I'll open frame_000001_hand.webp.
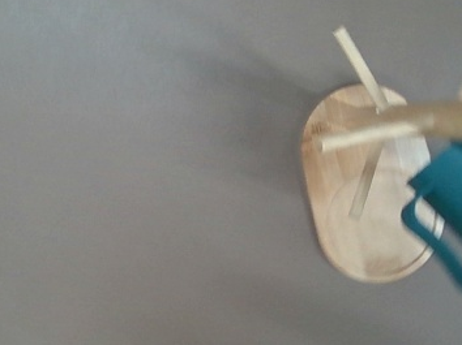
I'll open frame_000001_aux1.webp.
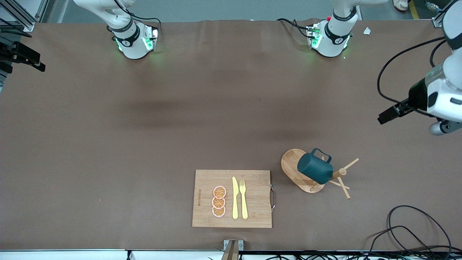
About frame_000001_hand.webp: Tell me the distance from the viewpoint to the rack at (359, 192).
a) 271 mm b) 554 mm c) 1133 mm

b) 554 mm

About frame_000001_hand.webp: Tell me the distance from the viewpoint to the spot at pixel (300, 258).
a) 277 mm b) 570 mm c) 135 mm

b) 570 mm

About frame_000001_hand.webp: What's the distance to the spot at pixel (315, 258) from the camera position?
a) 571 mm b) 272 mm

a) 571 mm

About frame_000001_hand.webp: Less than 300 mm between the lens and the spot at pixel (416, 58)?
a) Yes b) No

b) No

